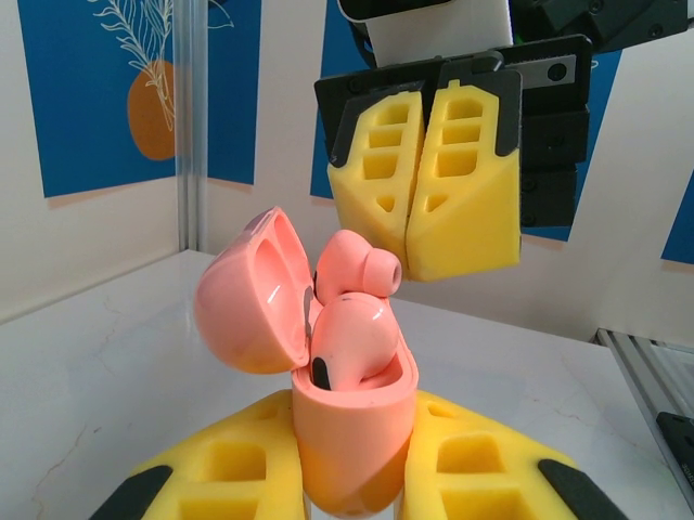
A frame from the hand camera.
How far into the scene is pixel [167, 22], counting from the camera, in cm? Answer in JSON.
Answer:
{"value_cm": 67.9}
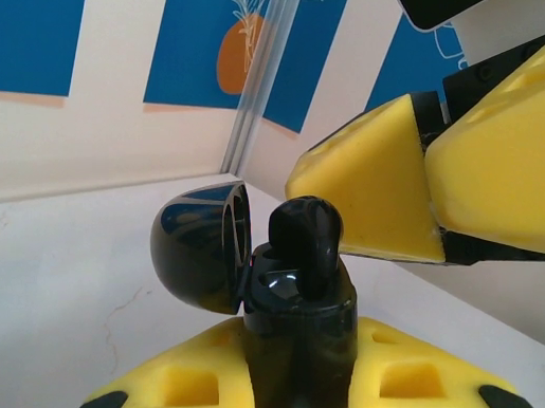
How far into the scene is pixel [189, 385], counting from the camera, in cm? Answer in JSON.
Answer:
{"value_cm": 7.7}
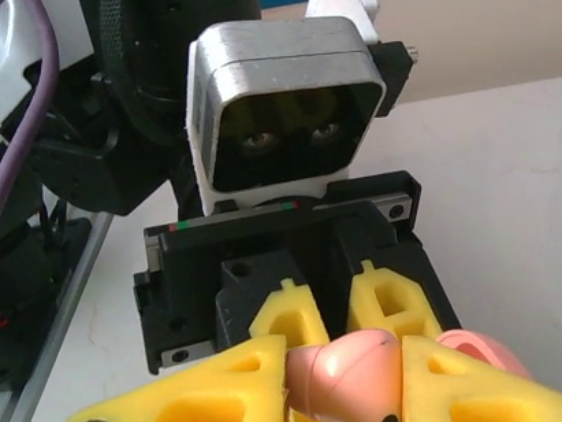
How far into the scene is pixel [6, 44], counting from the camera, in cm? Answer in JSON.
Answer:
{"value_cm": 25.1}
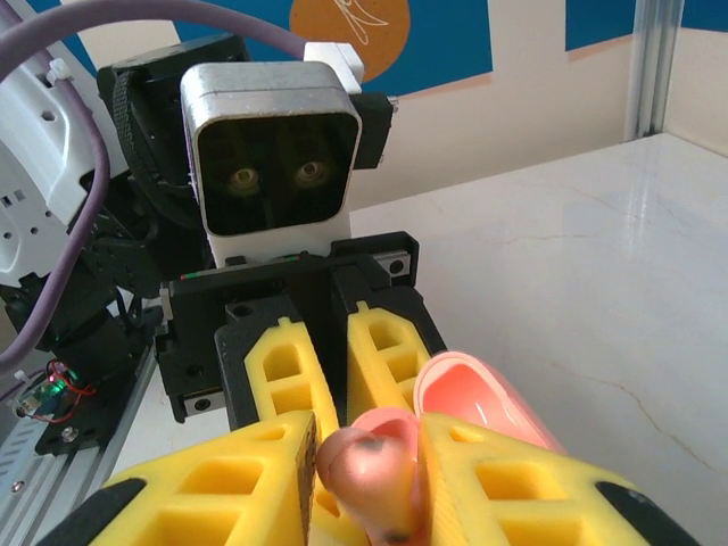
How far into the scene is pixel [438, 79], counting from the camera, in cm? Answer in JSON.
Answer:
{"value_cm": 64.2}
